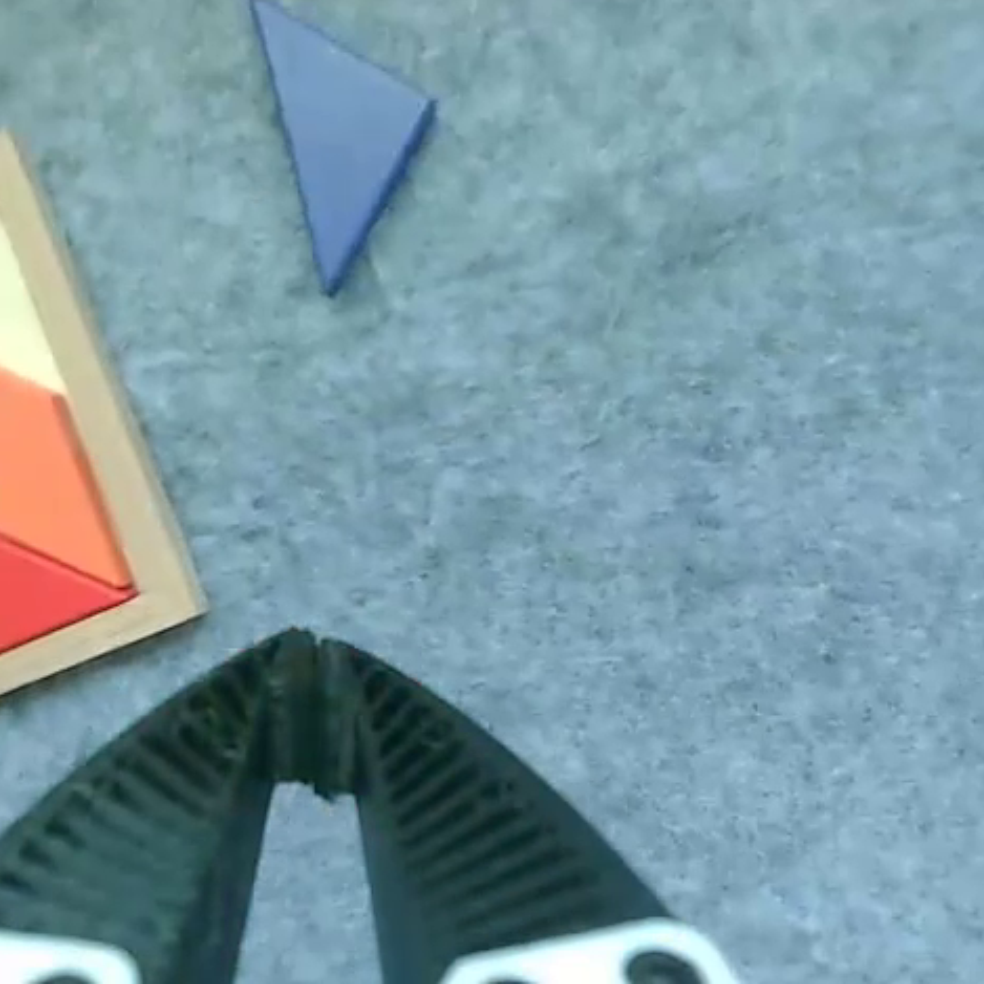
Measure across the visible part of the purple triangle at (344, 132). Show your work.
Actual span: about 3.3 cm
Edge pixels: (287, 147), (432, 110)
Span in the image = sqrt((432 - 287)^2 + (147 - 110)^2) = 150 px
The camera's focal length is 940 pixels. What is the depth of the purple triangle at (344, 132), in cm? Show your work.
Distance from the camera = focal length * actual span / span in the image = 940 * 3.3 / 150 = 20.7 cm
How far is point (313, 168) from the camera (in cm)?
21.0
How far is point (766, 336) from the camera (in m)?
0.210
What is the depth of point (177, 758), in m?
0.100
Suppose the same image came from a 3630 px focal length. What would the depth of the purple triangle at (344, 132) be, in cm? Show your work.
Distance from the camera = focal length * actual span / span in the image = 3630 * 3.3 / 150 = 79.9 cm
